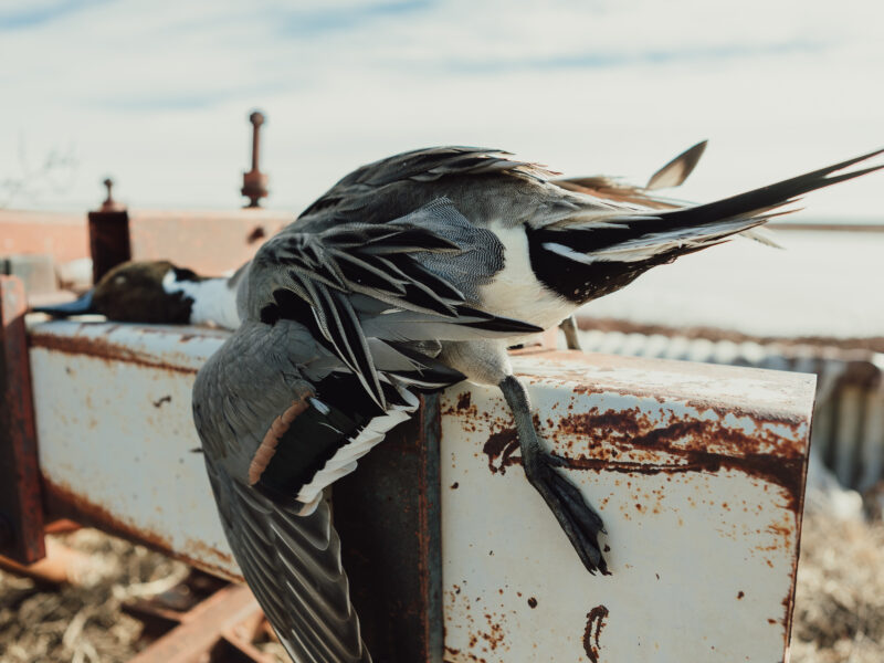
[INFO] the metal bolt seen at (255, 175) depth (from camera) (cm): 97.8
